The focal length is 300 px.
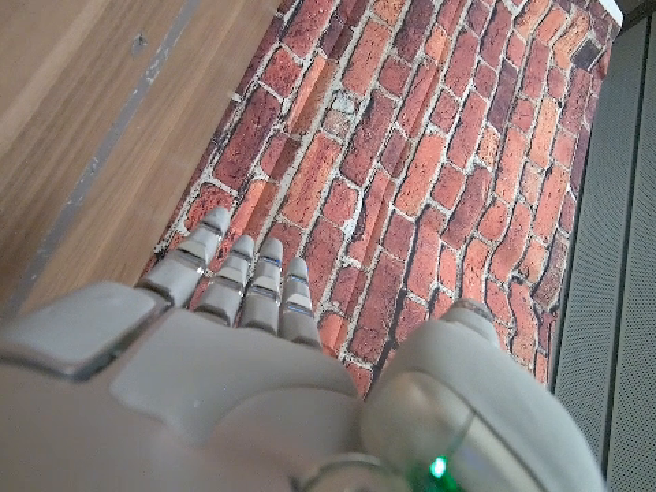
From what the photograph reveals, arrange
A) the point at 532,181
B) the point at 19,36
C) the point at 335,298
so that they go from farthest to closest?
the point at 532,181
the point at 335,298
the point at 19,36

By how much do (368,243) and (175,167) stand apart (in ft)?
1.173

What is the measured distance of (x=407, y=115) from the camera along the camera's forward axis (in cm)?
67.4

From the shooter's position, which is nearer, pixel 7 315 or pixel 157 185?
pixel 7 315

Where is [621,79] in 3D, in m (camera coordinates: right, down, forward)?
(1.432, -0.754, 1.688)

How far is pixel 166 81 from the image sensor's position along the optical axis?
0.261 meters

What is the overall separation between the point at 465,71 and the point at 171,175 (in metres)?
0.704

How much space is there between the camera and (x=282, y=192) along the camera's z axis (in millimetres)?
547

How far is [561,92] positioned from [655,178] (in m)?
0.861

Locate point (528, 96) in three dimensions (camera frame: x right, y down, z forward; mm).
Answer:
(492, -343, 826)

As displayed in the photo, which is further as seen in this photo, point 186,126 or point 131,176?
point 186,126

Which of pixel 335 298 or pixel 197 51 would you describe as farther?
pixel 335 298

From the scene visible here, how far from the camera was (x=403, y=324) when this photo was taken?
1.892 ft

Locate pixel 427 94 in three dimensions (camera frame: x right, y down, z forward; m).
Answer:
(0.212, -0.304, 0.701)

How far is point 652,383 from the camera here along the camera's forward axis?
109.0cm

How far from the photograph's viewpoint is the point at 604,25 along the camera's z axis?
96.0 cm

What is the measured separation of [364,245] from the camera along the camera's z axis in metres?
0.588

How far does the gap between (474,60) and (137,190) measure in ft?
2.648

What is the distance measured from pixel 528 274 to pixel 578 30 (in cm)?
65.8

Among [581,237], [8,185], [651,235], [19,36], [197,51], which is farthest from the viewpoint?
[581,237]

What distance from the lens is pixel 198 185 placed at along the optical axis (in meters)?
0.491

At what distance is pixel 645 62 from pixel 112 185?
2.309 meters

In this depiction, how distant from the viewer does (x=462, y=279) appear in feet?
2.209
